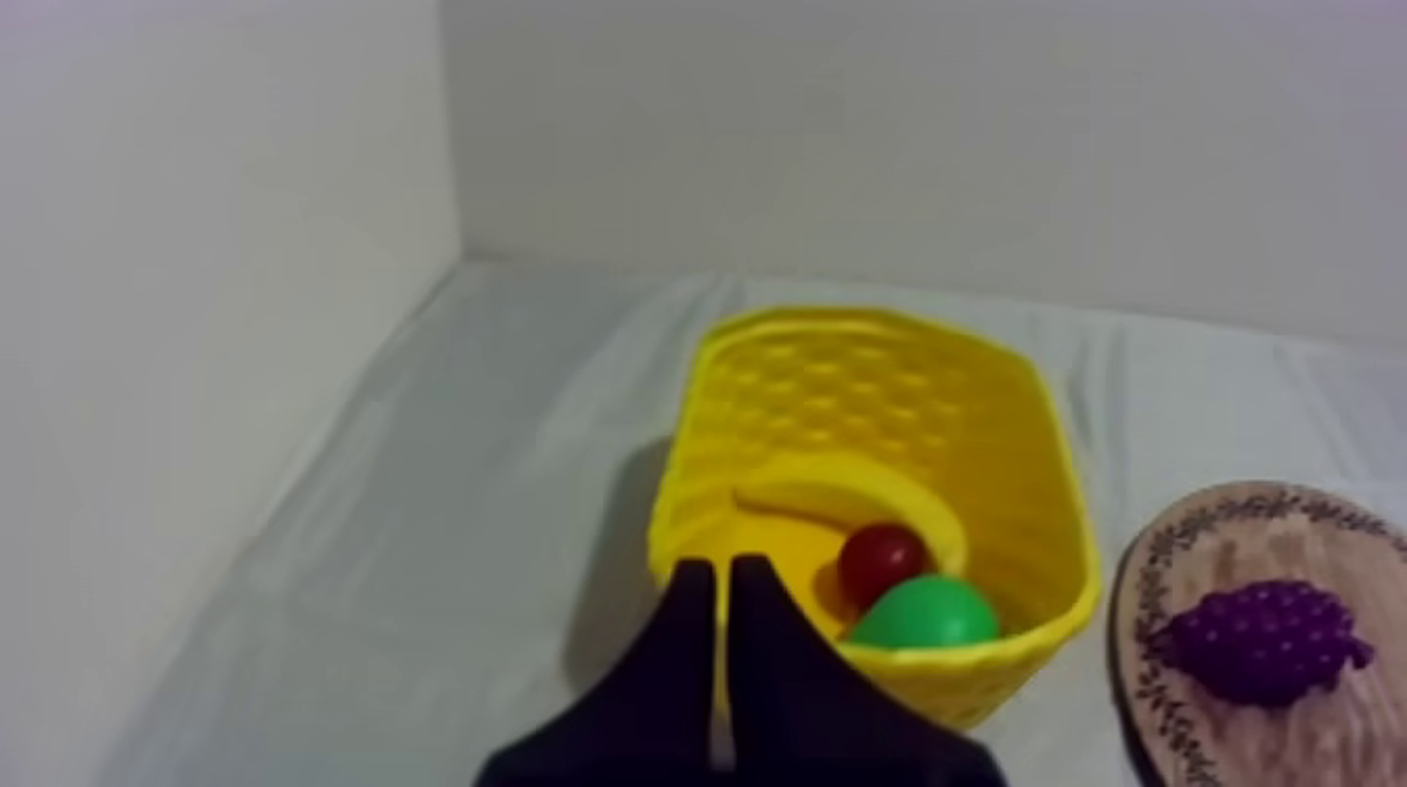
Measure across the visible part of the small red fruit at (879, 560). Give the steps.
Actual size ≈ 4.5 cm
Opposite edges: (841, 583), (918, 537)
Size in pixels = √((918 − 841)² + (583 − 537)²) = 90 px
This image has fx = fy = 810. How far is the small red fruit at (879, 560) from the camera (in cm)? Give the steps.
Distance from the camera = focal length × actual size ÷ size in pixels = 810 × 4.5 ÷ 90 = 40.5 cm
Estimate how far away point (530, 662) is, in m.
0.398
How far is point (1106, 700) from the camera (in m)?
0.353
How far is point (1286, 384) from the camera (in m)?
0.560
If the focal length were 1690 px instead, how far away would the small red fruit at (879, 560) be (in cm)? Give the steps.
Distance from the camera = focal length × actual size ÷ size in pixels = 1690 × 4.5 ÷ 90 = 84.5 cm
